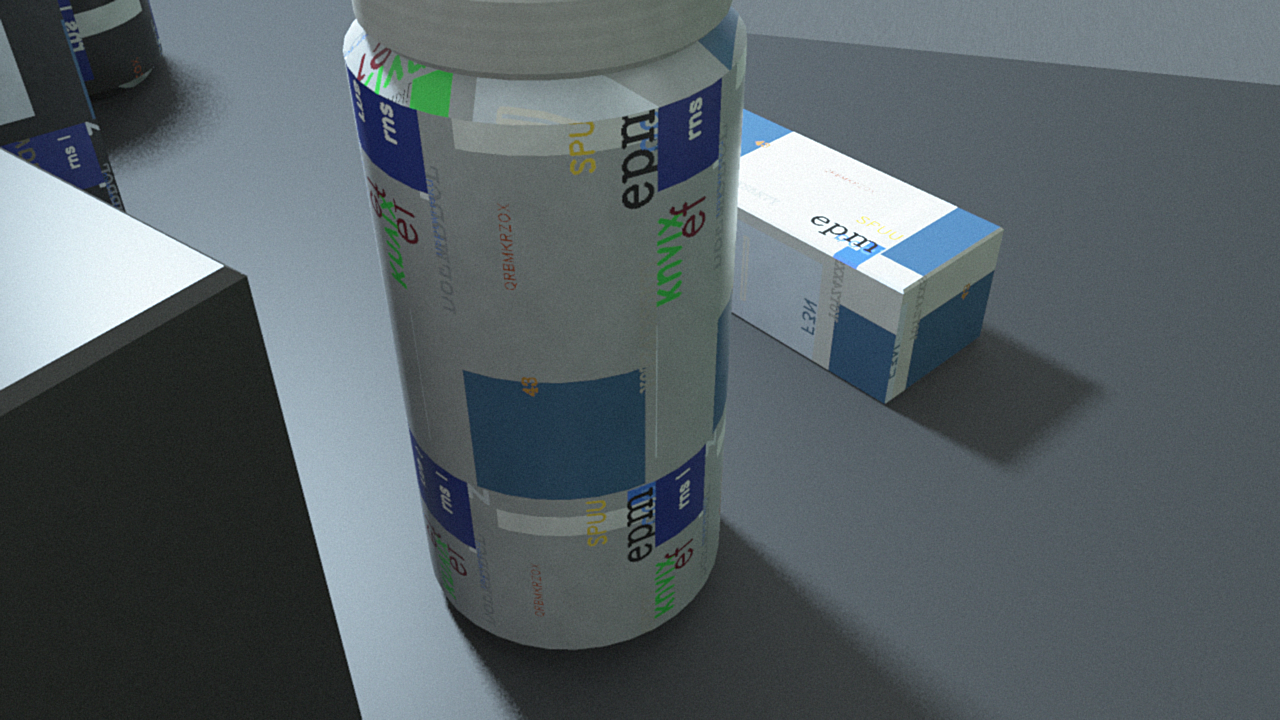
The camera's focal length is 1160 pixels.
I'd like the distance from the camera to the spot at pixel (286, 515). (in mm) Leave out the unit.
195
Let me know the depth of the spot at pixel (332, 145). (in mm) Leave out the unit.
450
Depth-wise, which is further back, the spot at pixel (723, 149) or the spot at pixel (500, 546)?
spot at pixel (500, 546)
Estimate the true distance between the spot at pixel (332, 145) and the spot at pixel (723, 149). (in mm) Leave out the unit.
287
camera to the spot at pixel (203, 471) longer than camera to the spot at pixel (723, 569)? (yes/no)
No.
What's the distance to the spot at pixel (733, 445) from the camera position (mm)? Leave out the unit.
317
